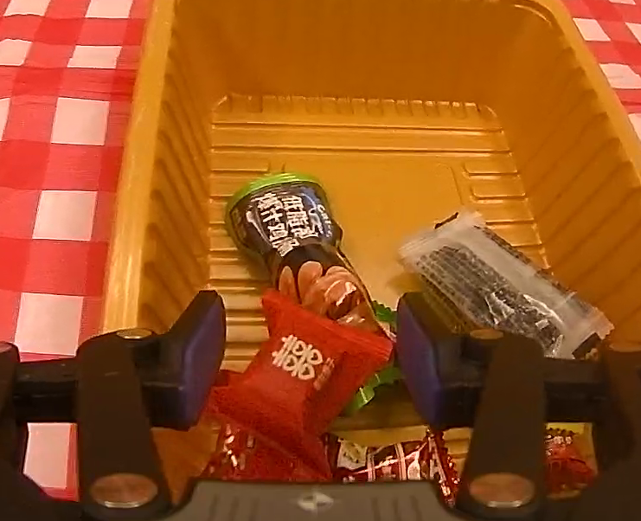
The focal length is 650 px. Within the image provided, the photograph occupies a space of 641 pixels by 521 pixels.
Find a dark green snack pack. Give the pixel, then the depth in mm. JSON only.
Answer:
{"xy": [288, 242], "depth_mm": 258}

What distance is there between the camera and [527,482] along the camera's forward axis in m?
0.066

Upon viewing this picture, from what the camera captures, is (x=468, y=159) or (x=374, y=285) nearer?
(x=374, y=285)

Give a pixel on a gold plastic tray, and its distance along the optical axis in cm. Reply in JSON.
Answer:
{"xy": [158, 156], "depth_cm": 22.9}

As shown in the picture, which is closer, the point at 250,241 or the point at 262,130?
the point at 250,241

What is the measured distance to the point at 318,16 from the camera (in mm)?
306

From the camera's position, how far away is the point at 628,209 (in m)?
0.250

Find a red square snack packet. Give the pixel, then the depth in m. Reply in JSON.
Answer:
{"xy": [301, 368], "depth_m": 0.194}

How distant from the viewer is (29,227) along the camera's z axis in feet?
0.899

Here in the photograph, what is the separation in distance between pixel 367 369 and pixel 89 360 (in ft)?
0.432

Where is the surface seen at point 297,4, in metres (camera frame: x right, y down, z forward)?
(-0.012, -0.126, 0.301)

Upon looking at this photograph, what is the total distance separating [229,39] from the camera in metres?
0.310

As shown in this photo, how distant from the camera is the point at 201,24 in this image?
298 millimetres

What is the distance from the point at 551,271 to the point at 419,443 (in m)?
0.116

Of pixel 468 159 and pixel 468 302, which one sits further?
pixel 468 159

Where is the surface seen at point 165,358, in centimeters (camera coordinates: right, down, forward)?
(-2.5, 1.7, 10.3)

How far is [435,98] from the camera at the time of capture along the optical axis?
0.346 m

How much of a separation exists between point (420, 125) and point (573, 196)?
9.4cm

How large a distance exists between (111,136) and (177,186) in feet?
0.275

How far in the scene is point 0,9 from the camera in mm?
354
